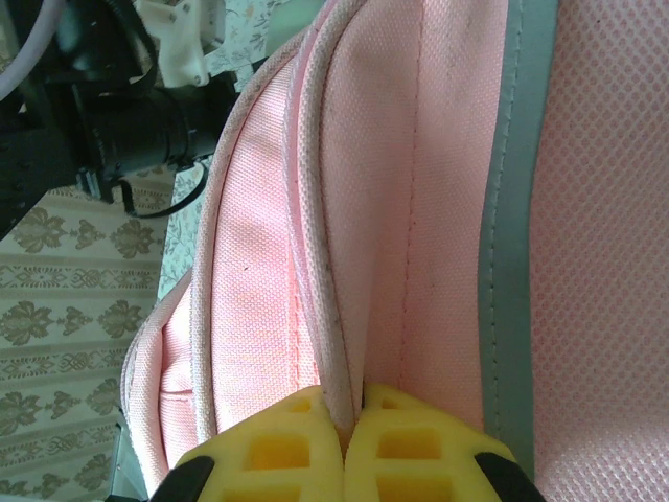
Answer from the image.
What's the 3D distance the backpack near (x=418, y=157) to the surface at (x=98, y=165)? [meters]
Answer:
About 0.234 m.
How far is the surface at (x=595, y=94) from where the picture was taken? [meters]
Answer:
Approximately 0.086 m.
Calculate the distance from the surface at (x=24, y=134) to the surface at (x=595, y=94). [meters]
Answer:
About 0.266 m.
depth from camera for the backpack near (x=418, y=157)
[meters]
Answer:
0.099 m, roughly.
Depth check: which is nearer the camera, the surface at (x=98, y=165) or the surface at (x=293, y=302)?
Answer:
The surface at (x=293, y=302) sits closer.
